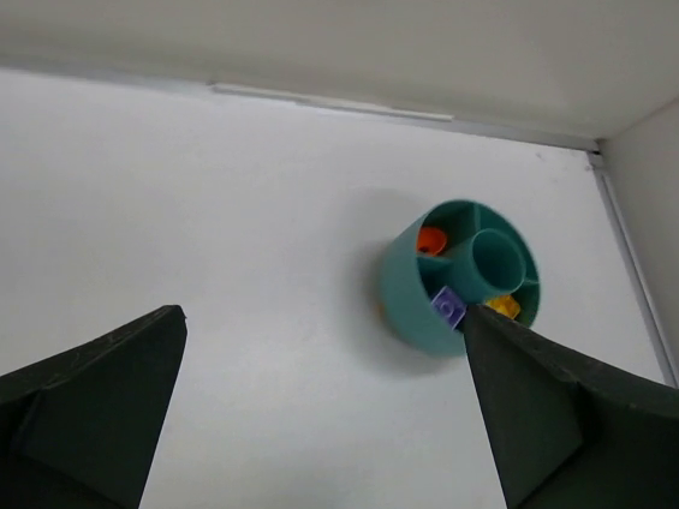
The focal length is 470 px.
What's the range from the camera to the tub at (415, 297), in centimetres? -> about 43 cm
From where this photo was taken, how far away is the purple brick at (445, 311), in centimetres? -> about 44 cm
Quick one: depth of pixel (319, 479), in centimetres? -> about 41 cm
